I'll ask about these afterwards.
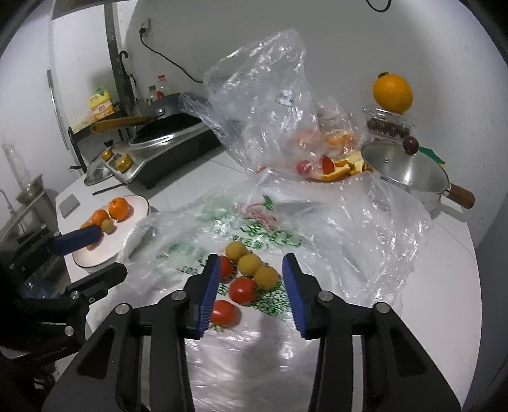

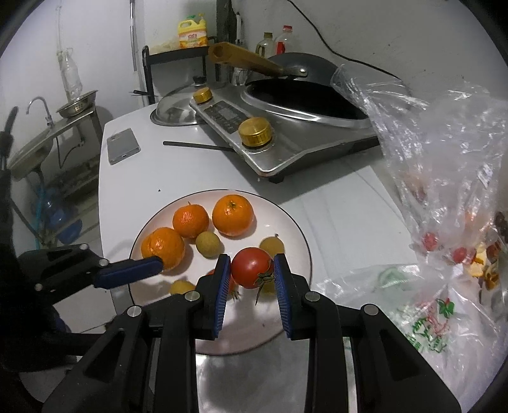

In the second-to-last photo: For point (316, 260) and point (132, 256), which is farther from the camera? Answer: Point (132, 256), it's more distant.
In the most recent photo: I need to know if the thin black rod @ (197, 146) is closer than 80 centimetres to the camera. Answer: yes
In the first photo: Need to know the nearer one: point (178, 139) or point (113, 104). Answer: Point (178, 139) sits closer.
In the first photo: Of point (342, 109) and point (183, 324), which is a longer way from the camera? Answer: Point (342, 109) is more distant.
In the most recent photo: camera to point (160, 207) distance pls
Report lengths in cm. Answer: It's roughly 25.3 centimetres from the lens.
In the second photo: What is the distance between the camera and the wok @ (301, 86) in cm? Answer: 33.0 centimetres or so.
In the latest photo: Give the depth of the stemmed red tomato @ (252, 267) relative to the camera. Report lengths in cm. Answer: I'd estimate 11.3 centimetres.
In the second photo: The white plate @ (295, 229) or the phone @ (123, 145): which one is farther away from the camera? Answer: The phone is the more distant one.
